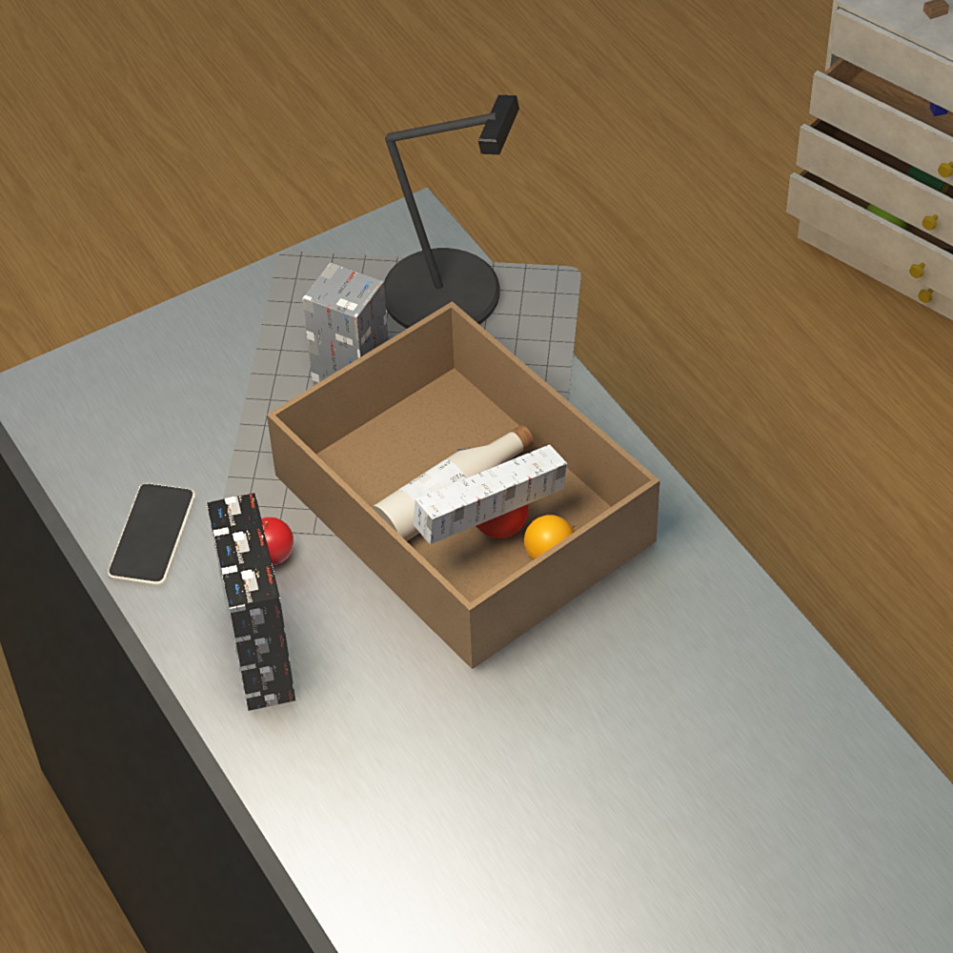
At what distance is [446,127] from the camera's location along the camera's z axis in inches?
113.03

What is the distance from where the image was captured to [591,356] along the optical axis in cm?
429.2

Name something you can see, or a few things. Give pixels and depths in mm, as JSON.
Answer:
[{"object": "phone", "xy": [152, 535], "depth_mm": 2858}]

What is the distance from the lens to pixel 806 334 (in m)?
4.316

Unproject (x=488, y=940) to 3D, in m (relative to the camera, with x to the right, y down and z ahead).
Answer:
(0.013, 0.511, 2.492)

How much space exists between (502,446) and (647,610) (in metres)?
0.290

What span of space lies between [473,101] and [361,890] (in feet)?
8.411

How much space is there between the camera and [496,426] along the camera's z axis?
2963 millimetres

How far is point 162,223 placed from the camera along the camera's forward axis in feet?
14.940

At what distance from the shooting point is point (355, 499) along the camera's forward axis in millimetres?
2739

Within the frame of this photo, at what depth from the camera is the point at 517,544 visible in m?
2.837

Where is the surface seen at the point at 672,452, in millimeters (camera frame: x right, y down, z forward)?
(358, -44, 4136)

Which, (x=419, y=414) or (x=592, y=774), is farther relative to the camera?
(x=419, y=414)

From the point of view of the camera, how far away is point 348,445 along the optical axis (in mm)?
2948

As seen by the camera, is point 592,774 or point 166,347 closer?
point 592,774

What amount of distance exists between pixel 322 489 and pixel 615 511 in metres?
0.371

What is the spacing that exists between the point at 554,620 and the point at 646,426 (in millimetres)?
1452

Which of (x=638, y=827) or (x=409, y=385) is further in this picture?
(x=409, y=385)
